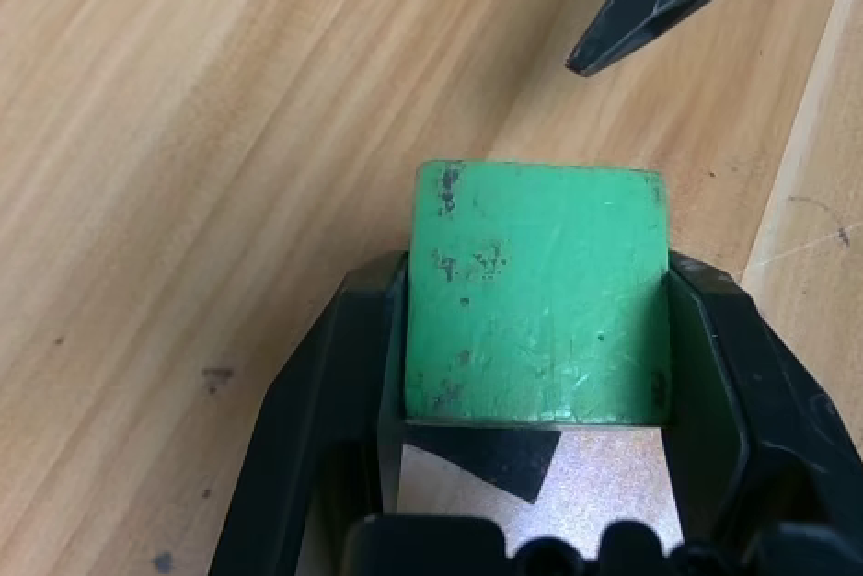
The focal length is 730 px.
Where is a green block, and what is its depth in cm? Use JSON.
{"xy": [538, 262], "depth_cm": 11.1}
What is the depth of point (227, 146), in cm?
19.5
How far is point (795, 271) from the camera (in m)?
0.207
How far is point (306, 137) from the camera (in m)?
0.199
